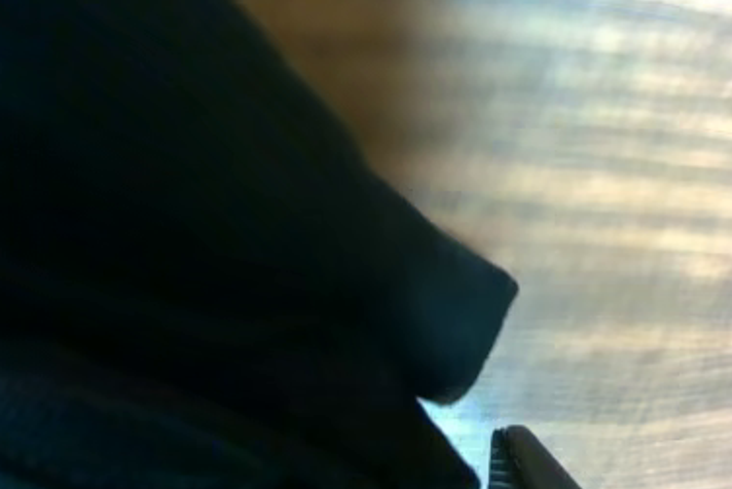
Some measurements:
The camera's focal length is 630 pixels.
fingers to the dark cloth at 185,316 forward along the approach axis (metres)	0.021
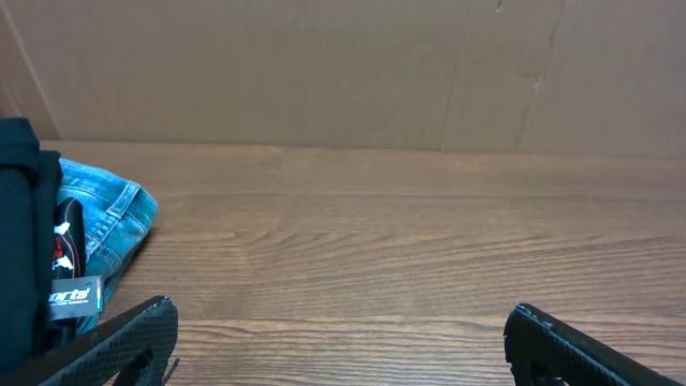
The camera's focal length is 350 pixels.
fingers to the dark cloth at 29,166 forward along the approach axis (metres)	0.163
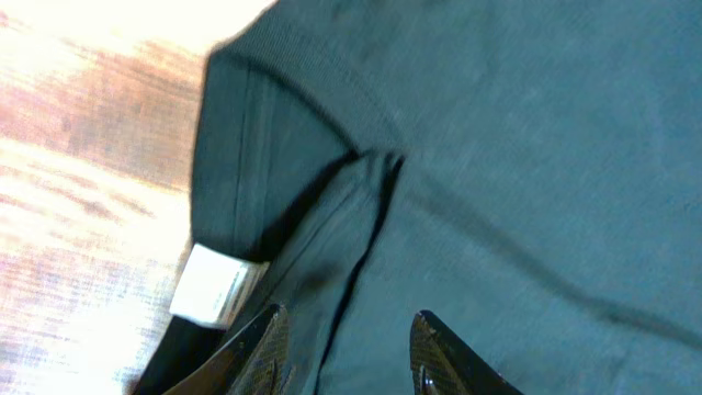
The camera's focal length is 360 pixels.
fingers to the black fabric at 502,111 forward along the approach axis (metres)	0.114
